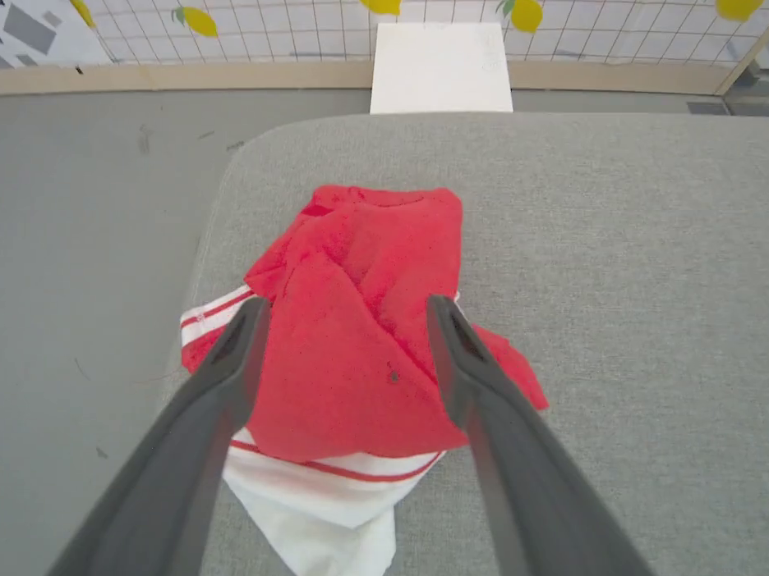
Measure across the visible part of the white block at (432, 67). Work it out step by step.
True size: about 21.3 cm
Endpoints: (374, 68), (507, 66)
Size in the image = sqrt((507 - 374)^2 + (68 - 66)^2) = 133 px
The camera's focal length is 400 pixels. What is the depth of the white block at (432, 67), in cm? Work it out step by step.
Depth = focal length * true size / size in the image = 400 * 21.3 / 133 = 64.1 cm
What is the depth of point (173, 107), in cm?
89.9
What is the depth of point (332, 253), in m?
0.23
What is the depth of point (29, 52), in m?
0.84
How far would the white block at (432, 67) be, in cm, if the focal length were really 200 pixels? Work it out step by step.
Depth = focal length * true size / size in the image = 200 * 21.3 / 133 = 32.0 cm
